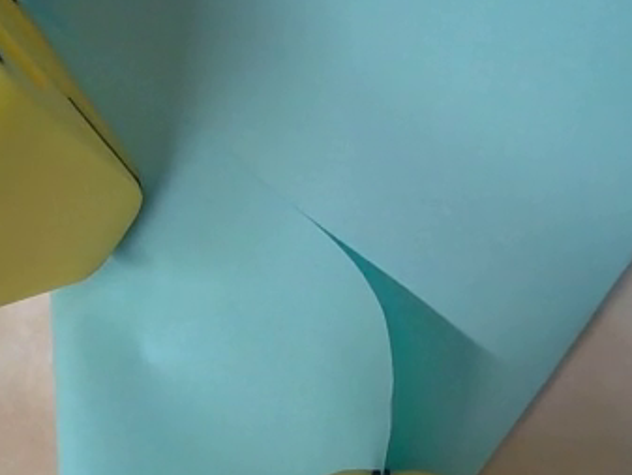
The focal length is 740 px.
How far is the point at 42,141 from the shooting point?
0.262ft

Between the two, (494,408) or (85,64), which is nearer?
(494,408)

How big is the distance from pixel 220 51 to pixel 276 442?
0.055 m

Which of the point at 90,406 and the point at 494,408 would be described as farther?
the point at 90,406

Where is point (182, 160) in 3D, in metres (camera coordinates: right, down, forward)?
(-0.019, -0.011, 0.108)

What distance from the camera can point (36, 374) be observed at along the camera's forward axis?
11.7 cm

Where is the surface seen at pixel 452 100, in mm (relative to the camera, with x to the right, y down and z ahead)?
(18, -17, 93)

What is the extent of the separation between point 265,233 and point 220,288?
0.010 m

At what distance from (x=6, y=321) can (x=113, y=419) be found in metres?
0.024

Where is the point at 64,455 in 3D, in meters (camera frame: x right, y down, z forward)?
(-0.038, 0.033, 0.114)

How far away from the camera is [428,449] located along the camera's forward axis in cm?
9.3

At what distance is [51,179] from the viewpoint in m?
0.085

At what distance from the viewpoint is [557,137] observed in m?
0.088

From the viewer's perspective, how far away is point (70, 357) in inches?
4.50

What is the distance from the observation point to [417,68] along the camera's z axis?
0.095 m

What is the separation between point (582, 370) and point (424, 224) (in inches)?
1.04

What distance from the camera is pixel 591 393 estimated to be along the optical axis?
86 millimetres

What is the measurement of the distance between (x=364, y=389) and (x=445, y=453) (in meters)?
0.013

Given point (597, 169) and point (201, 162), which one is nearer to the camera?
point (597, 169)

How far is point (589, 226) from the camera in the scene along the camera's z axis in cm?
8.6
